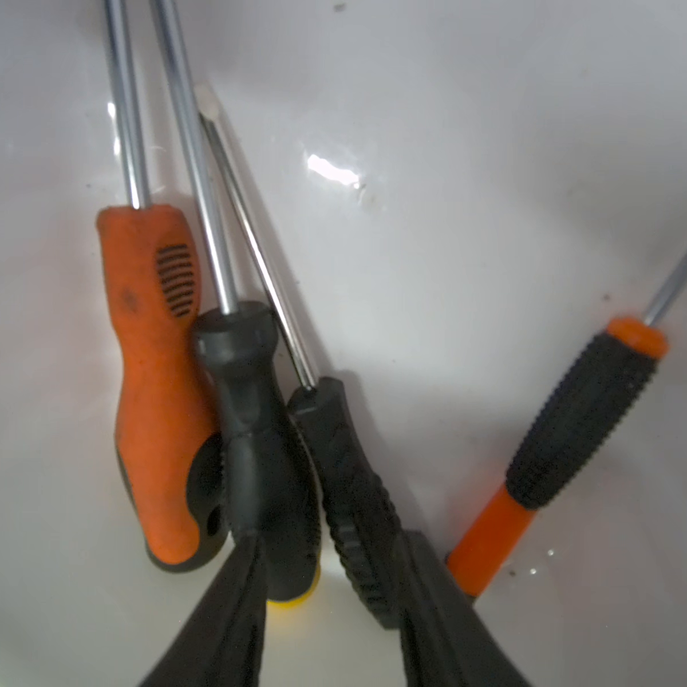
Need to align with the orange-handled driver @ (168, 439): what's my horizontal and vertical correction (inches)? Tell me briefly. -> 1.7in to the left and 0.9in up.
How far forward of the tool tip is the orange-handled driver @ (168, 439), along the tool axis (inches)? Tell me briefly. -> Looks like 0.6in.
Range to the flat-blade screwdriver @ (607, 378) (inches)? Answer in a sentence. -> The depth is 3.3in.
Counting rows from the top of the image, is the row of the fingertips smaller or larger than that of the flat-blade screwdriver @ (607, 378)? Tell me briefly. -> The row number is larger for the fingertips.
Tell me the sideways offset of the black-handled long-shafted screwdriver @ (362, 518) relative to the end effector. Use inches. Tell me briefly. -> 0.3in to the right, approximately.
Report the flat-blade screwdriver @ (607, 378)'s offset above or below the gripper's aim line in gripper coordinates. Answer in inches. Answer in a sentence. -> It's 1.7in up.
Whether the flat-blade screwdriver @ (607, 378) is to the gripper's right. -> yes
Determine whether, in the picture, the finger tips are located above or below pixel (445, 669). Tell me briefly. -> The finger tips appear above pixel (445, 669) in the picture.
